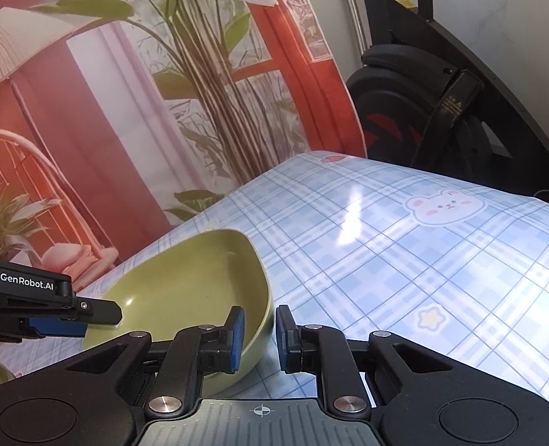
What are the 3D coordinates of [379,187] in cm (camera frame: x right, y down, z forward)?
(9.6, -3.3, 27.5)

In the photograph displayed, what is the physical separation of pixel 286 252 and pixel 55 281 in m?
0.169

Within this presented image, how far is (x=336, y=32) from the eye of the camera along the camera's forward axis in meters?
0.800

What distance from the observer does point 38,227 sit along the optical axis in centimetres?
43.4

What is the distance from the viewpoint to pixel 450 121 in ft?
1.454

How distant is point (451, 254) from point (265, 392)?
14.0 cm

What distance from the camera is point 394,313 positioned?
0.162 meters

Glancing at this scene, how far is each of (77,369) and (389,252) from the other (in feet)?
0.624

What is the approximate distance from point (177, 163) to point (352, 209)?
13.53 inches

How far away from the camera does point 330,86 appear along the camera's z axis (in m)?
0.521

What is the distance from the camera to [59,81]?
367mm

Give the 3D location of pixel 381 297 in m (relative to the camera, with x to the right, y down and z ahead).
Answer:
(0.064, 0.043, 0.176)

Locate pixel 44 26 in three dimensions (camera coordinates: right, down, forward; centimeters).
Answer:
(-34.7, -31.2, 31.5)

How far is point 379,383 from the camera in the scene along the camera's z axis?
72mm

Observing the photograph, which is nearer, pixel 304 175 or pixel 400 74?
pixel 304 175

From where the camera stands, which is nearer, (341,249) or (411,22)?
(341,249)

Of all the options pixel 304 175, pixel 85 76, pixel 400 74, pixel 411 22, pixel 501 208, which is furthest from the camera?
pixel 400 74

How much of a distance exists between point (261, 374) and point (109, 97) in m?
0.452

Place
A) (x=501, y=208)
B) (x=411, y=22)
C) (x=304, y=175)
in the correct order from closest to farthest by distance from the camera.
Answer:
(x=501, y=208) < (x=304, y=175) < (x=411, y=22)

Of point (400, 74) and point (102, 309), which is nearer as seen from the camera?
point (102, 309)

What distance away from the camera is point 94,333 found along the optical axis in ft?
0.638

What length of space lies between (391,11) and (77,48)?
53.0 cm

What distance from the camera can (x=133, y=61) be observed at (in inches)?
16.07
